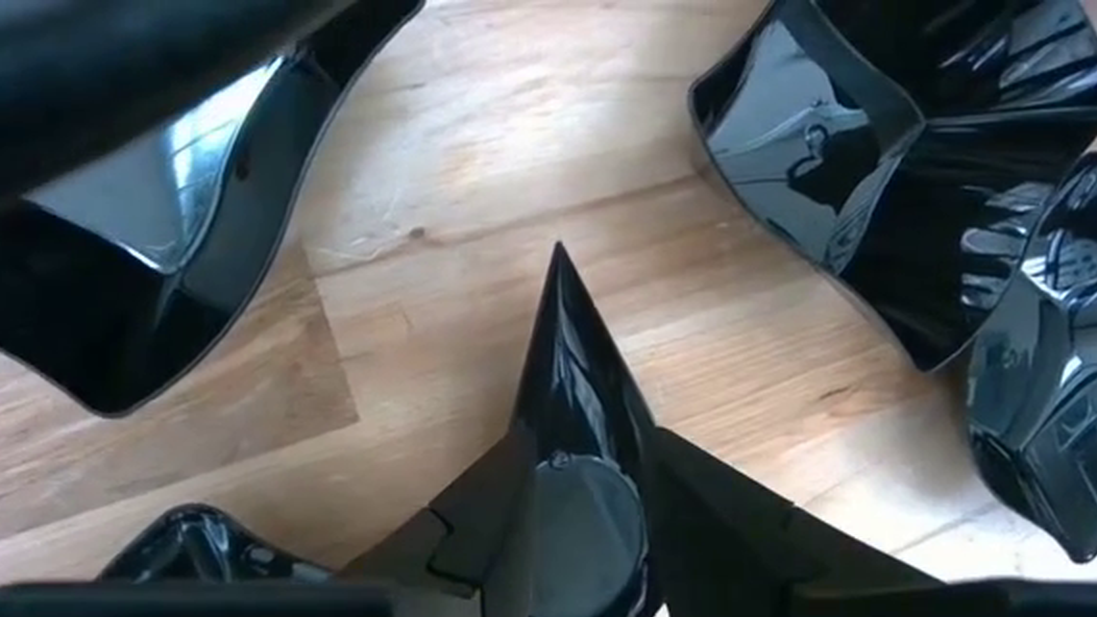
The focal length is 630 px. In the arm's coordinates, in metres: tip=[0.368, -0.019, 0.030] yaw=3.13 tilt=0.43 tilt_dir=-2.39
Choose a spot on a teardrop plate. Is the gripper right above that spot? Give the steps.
Teardrop plate: pixel (571, 423)
Going straight down, the gripper lands at: (565, 447)
Gap right in the image ≈ 0.001 m
Gap up in the image ≈ 0.005 m
Image right, in the arm's axes = (cos(yaw), sin(yaw)) = (cos(3.13), sin(3.13)) = (-1.000, 0.012)
Image up, in the arm's axes = (-sin(yaw), cos(yaw)) = (-0.012, -1.000)
Move = gap right × image right + gap up × image up = 0.001 × (-1.000, 0.012) + 0.005 × (-0.012, -1.000) = (-0.001, -0.005) m
New position = tip + move = (0.368, -0.019) + (-0.001, -0.005) = (0.367, -0.024) m
Distance to move = √((-0.001)² + (-0.005)²) = 0.005 m
Lined up (within 0.02 m)? 0.005 < 0.02, so yes
